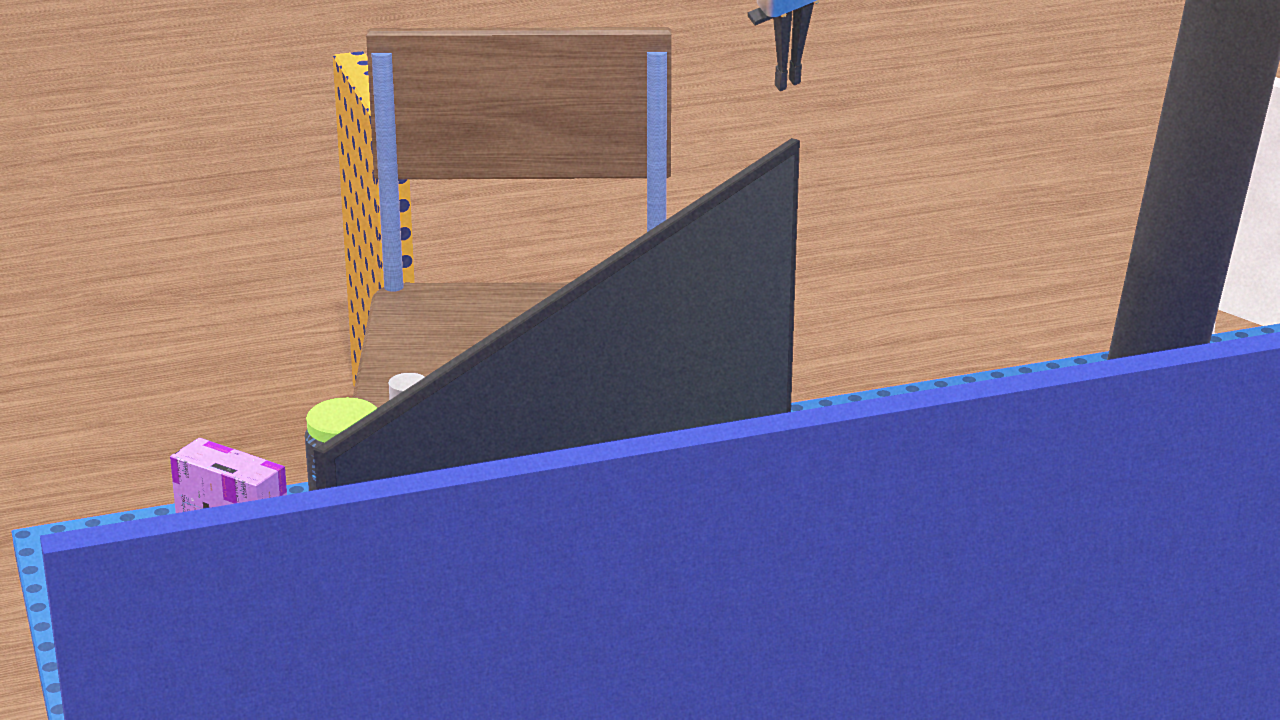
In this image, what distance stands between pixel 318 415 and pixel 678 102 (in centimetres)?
323.6

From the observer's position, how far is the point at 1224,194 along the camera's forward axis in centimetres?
171.1

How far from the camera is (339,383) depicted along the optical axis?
167.75 inches

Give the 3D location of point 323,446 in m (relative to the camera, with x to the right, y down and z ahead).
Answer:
(-0.190, 0.052, 1.470)

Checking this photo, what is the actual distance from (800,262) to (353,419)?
8.229 feet

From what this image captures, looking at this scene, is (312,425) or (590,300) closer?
(590,300)

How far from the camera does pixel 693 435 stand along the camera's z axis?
58.26 inches

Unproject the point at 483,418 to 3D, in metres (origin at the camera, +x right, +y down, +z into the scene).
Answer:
(-0.102, 0.038, 1.605)

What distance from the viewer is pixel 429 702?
149.1 centimetres

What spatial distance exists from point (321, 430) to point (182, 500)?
0.197 m

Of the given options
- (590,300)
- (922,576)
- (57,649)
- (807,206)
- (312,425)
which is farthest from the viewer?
(807,206)

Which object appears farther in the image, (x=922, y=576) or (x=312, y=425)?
(x=312, y=425)

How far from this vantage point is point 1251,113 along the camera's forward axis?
1.677m

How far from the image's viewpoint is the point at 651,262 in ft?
5.716

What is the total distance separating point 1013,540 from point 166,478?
2.596m

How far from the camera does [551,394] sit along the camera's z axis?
1.671 meters

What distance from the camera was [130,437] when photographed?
4.092 metres

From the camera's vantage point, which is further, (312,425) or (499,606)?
(312,425)

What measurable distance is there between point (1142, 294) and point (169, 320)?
296.5 centimetres

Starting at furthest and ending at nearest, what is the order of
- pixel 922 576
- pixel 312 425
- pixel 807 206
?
pixel 807 206, pixel 312 425, pixel 922 576

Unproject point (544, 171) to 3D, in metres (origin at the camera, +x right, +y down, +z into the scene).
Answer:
(-0.135, -0.266, 3.467)

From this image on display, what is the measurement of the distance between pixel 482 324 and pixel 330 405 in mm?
1162

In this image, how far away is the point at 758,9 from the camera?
2.200 m
